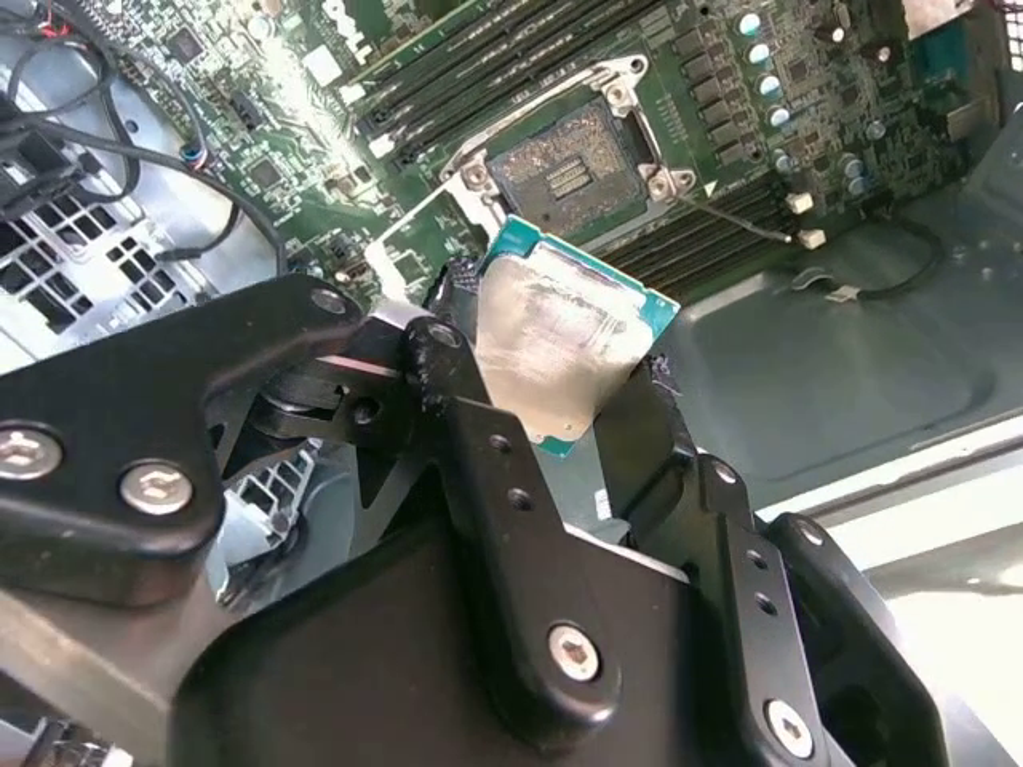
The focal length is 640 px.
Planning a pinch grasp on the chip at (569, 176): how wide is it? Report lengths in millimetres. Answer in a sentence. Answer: The span of the chip at (569, 176) from edge to edge is 57 mm.
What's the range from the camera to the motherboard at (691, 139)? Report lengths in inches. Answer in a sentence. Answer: Along the camera's viewing axis, the motherboard at (691, 139) is 11.1 in out.
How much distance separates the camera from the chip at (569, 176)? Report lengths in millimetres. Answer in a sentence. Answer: Along the camera's viewing axis, the chip at (569, 176) is 290 mm out.
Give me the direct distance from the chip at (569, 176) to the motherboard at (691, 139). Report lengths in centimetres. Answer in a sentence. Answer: As the crow flies, the chip at (569, 176) to the motherboard at (691, 139) is 5.6 cm.
